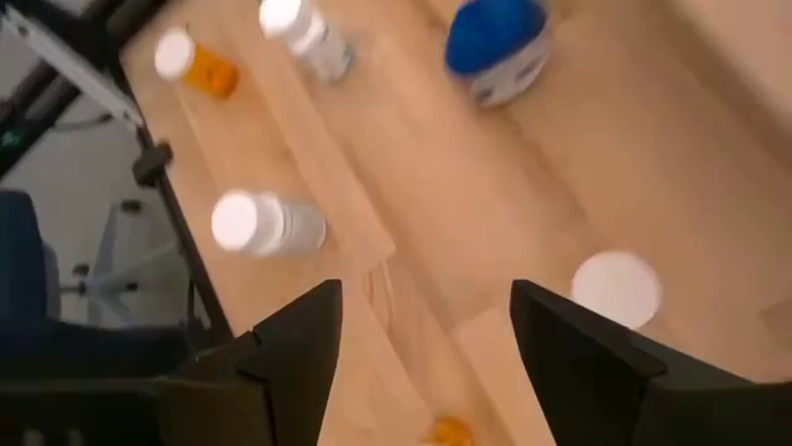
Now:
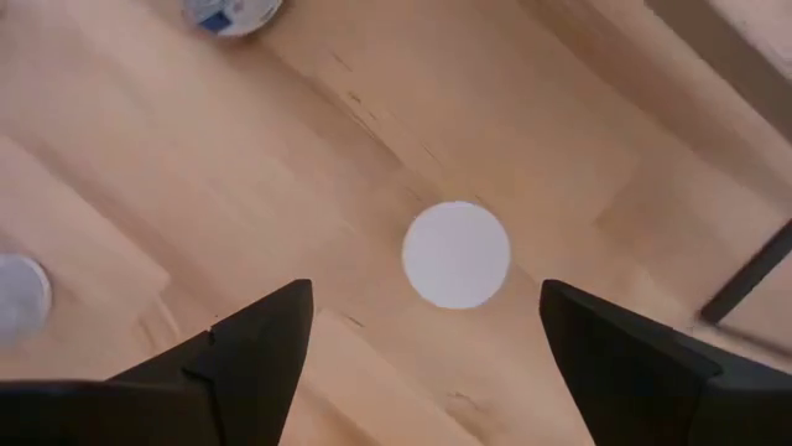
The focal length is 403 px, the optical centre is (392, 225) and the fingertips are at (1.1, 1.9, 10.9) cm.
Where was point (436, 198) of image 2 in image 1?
[607, 251]
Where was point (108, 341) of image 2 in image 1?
[345, 279]
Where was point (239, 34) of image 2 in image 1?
[494, 105]
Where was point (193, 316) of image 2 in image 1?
[403, 282]
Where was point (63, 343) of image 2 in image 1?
[319, 272]
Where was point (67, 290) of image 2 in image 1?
[333, 239]
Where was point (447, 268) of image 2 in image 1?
[605, 296]
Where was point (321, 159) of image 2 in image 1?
[525, 200]
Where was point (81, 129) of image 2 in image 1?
[373, 142]
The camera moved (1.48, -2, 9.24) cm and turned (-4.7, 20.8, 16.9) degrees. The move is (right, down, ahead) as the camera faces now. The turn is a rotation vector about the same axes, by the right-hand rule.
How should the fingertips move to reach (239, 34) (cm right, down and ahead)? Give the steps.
In image 1: (494, 105)
Lens distortion: small
Without the rotation = (494, 105) rotated by (4.7, -20.8, -16.9) degrees = (303, 66)
Parallax in x = 303 - 239 = 64 px
Pixels from centre = 303 - 392 = -89 px
Depth = (focal length * move right - pixels from centre * move ahead) / parallax = (403 * 1.48 - (-89) * 9.24) / 64 = (596.44 - (-822.36)) / 64 = 1418.8 / 64 = 22.2 cm
Right of the camera = (x - centre x) * depth / focal length = (239 - 392) * 22.2 / 403 = -8.4 cm
Down from the camera = (y - centre y) * depth / focal length = (34 - 225) * 22.2 / 403 = -10.5 cm
Offset = (right, down, depth) - fingertips = (-8.4, -10.5, 22.2) - (1.1, 1.9, 10.9) = (-9.5, -12.4, 11.3) cm
Between the fingers? no
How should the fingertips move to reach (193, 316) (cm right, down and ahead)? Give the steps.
In image 1: (403, 282)
Lens distortion: small
Without the rotation = (403, 282) rotated by (4.7, -20.8, -16.9) degrees = (266, 267)
Parallax in x = 266 - 193 = 73 px
Pixels from centre = 266 - 392 = -126 px
Depth = (focal length * move right - pixels from centre * move ahead) / parallax = (403 * 1.48 - (-126) * 9.24) / 73 = (596.44 - (-1164.24)) / 73 = 1760.68 / 73 = 24.1 cm
Right of the camera = (x - centre x) * depth / focal length = (193 - 392) * 24.1 / 403 = -11.9 cm
Down from the camera = (y - centre y) * depth / focal length = (316 - 225) * 24.1 / 403 = 5.4 cm
Offset = (right, down, depth) - fingertips = (-11.9, 5.4, 24.1) - (1.1, 1.9, 10.9) = (-13.0, 3.5, 13.2) cm
Between the fingers? no
